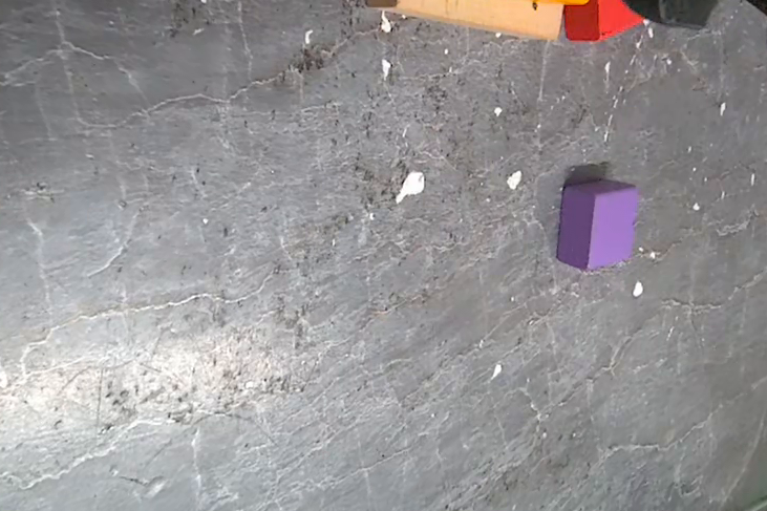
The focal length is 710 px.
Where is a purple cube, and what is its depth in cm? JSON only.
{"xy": [597, 225], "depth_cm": 27.7}
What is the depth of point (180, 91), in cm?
18.0
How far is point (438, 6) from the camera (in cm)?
20.8
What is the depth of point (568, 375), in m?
0.310
